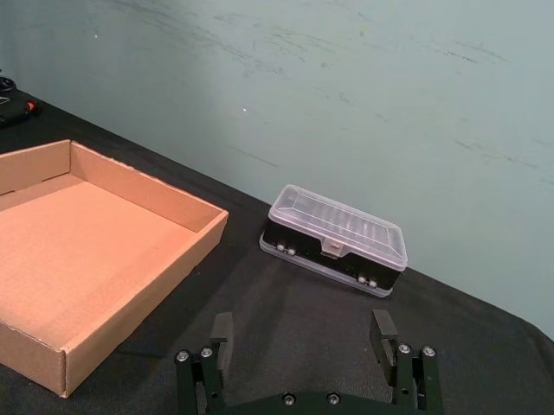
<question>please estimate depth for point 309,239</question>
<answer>It's roughly 359 millimeters from the lens.</answer>
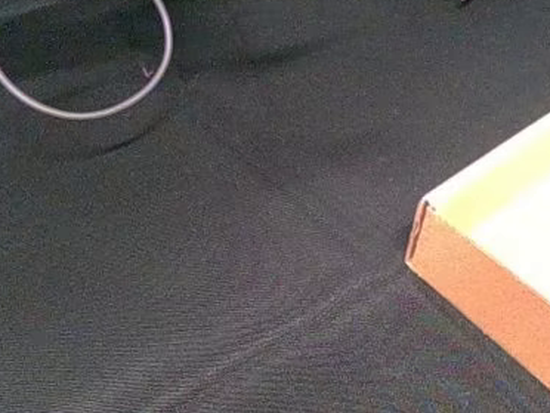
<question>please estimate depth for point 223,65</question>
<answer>It's roughly 341 millimeters from the lens.</answer>
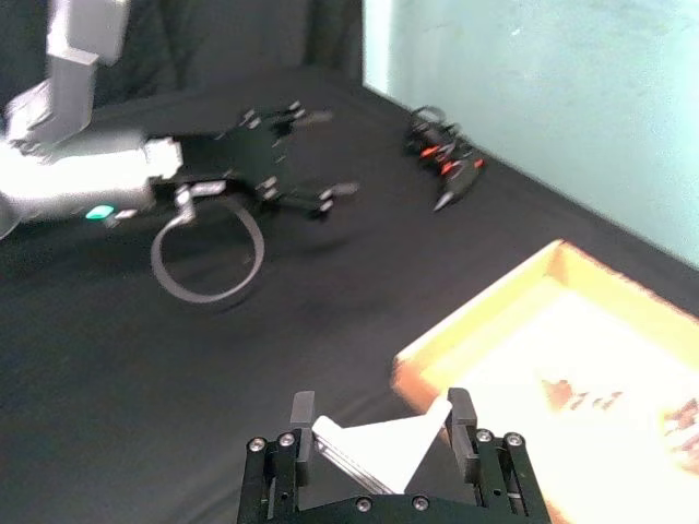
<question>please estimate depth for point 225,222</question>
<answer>It's roughly 441 millimeters from the lens.</answer>
